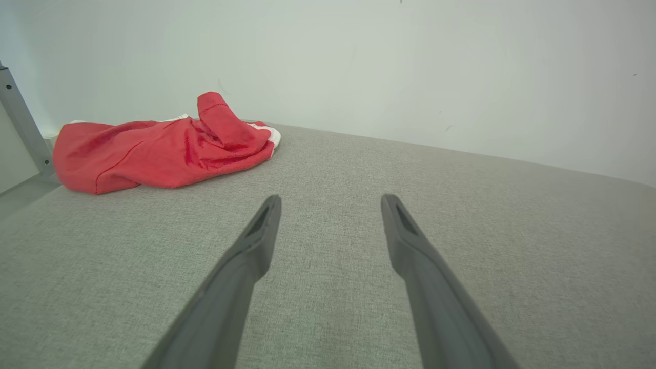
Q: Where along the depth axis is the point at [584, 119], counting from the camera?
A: Around 57.3 cm.
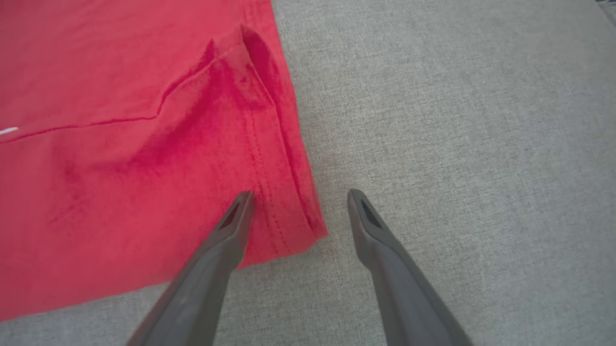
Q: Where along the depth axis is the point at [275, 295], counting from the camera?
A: Around 11.2 cm.
